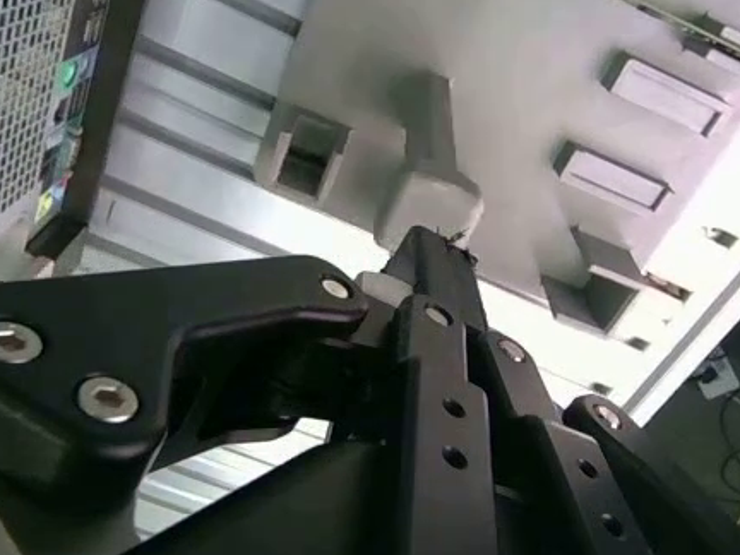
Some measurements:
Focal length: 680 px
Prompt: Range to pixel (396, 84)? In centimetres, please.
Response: around 33.4 centimetres

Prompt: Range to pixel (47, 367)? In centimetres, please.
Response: around 7.2 centimetres

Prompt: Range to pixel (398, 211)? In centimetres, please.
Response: around 21.5 centimetres

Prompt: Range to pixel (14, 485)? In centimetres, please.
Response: around 7.0 centimetres

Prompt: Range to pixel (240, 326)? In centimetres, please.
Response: around 9.5 centimetres

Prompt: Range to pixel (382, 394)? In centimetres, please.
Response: around 10.3 centimetres

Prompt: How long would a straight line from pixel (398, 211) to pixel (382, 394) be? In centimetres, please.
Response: around 11.9 centimetres

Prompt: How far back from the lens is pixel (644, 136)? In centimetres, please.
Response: around 33.6 centimetres

